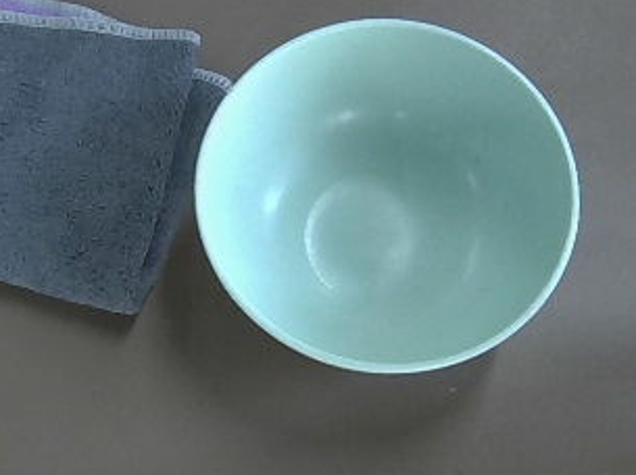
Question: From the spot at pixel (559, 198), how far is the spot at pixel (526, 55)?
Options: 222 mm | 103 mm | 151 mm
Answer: 103 mm

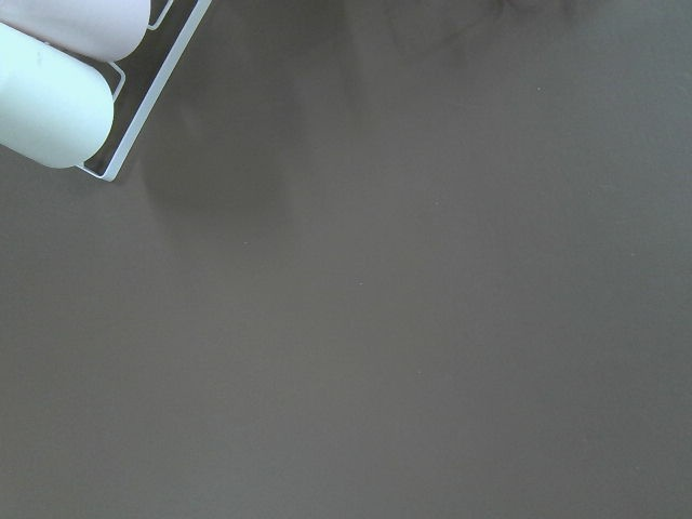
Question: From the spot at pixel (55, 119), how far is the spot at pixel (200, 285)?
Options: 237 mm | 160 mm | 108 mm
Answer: 160 mm

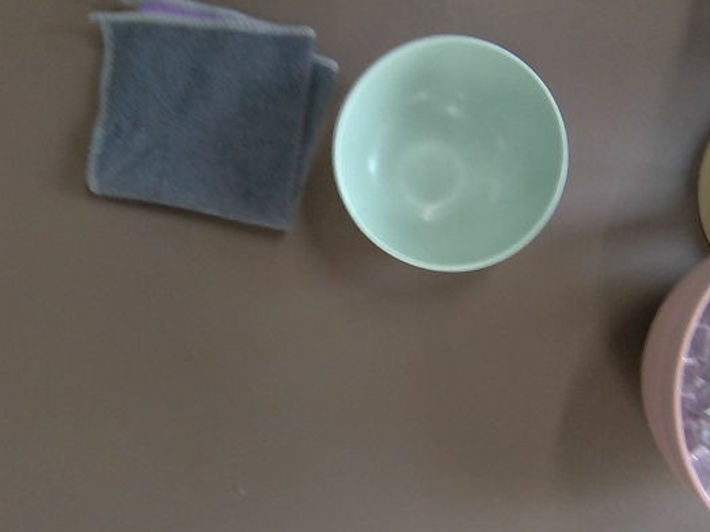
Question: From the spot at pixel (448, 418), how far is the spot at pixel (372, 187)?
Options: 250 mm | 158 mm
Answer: 158 mm

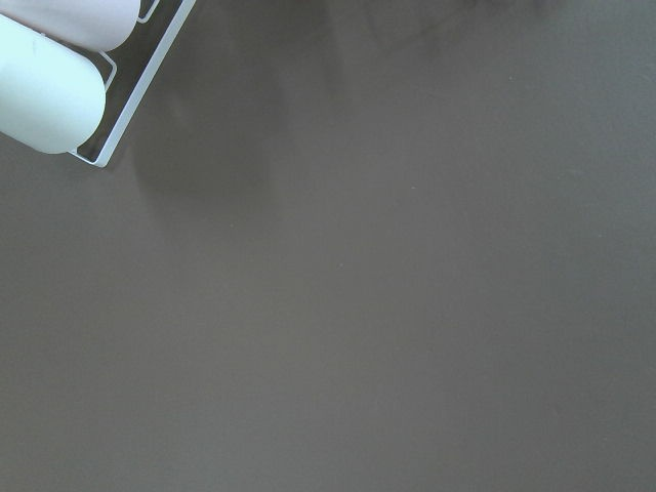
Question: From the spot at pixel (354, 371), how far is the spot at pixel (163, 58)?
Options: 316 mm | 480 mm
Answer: 316 mm

